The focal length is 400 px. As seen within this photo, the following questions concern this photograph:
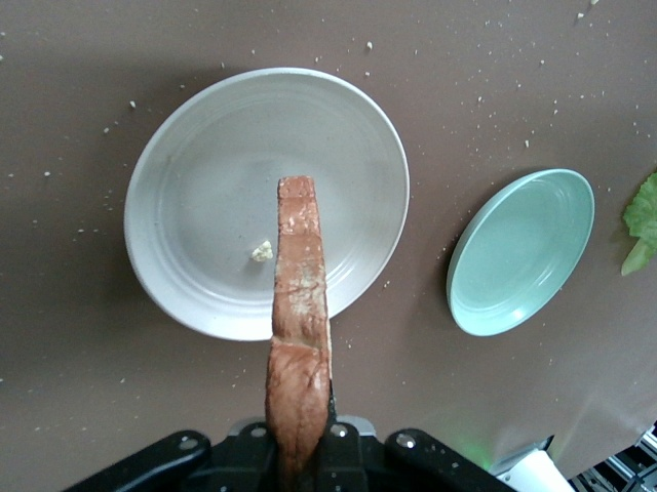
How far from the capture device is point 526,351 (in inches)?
23.15

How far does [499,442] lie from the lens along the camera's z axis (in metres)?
0.71

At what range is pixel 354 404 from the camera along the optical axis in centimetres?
45.9

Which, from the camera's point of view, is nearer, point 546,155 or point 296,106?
point 296,106

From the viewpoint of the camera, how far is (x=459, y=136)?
1.121ft

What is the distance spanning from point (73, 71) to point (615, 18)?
434mm

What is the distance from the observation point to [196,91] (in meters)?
0.24

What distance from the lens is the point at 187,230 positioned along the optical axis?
267 millimetres

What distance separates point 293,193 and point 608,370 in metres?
0.87

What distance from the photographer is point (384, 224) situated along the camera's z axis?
12.73 inches

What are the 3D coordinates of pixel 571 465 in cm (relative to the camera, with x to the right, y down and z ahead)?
(60.8, 54.8, 100.2)

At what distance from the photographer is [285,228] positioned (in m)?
0.16

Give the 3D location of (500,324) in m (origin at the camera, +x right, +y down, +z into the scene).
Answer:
(0.202, 0.089, 0.476)

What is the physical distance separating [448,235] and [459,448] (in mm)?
433

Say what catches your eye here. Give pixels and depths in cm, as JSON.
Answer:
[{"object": "slice", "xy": [300, 349], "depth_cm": 12.3}, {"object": "beige plate", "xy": [185, 195], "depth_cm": 25.6}, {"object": "small crumb", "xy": [263, 250], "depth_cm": 30.1}]

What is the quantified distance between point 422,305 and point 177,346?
0.25 metres

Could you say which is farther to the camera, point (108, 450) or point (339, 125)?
point (108, 450)
